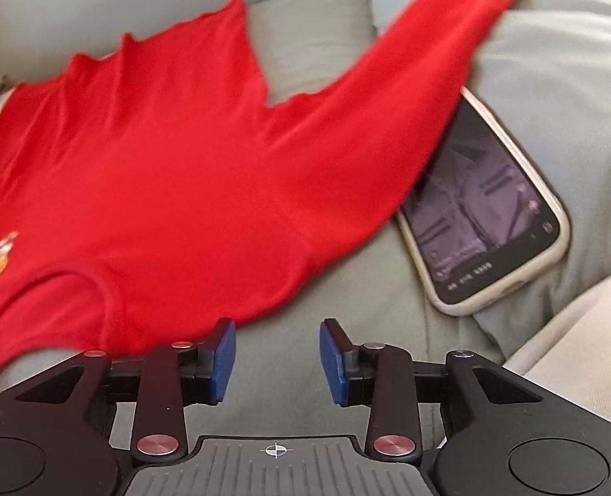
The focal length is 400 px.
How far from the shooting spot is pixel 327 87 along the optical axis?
0.311m

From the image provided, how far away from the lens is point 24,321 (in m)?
0.231

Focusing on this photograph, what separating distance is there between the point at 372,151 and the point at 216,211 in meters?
0.106

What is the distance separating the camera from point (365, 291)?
20.8 centimetres

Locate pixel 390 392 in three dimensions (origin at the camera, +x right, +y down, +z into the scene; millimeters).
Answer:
(17, 29, 76)

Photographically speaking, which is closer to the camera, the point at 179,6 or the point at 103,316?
the point at 103,316

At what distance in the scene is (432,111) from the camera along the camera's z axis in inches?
9.33

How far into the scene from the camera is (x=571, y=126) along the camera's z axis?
0.176 m

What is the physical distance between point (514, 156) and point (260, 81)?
248mm

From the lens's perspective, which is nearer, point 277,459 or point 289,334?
point 277,459

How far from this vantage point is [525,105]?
7.90 inches

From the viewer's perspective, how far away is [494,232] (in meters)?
0.188

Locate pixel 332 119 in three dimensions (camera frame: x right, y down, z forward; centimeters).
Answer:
(2.0, -9.0, 27.2)

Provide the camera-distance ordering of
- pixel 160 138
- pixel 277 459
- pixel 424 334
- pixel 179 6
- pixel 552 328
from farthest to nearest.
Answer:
pixel 179 6, pixel 160 138, pixel 424 334, pixel 552 328, pixel 277 459

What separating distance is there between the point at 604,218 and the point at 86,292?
301 millimetres

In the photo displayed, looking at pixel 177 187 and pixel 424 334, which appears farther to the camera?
pixel 177 187

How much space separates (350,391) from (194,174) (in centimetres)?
23.4

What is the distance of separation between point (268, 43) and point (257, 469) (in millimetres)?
457

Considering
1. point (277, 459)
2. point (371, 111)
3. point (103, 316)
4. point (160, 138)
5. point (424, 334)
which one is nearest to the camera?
point (277, 459)

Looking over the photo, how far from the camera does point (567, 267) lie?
6.36 inches

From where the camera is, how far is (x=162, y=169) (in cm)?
30.6

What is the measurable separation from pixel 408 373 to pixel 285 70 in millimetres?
359

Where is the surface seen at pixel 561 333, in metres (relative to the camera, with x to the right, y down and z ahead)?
(0.116, 0.038, 0.151)
